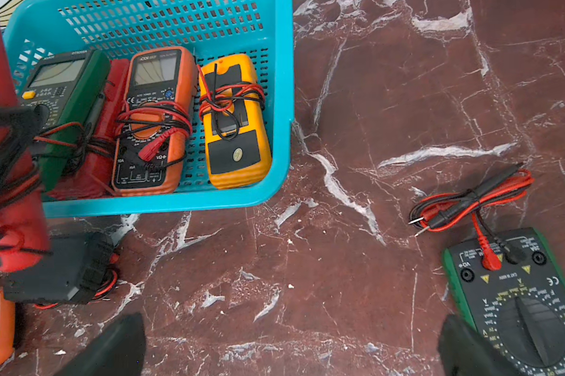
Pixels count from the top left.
**Viewing this photo on a small screen that starts at the top and scrolls down, which of the green multimeter at pixel (517,303) or the orange multimeter at pixel (155,130) comes into view last?**
the green multimeter

**Viewed in portrait after an anticlockwise quarter-turn, does the orange multimeter at pixel (155,130) lie toward the top or bottom?**
bottom

**Should I advise someone starting from the green multimeter at pixel (517,303) to search to the left in the image for the orange multimeter at pixel (155,130)?**
yes

**Which side of the photo, bottom or top, should a crop start from so that the orange multimeter at pixel (155,130) disappears before the green multimeter at pixel (517,303)?**
top

**If this image were projected onto a see-through screen, is the green multimeter at pixel (517,303) on the right or left for viewers behind the screen?**
left

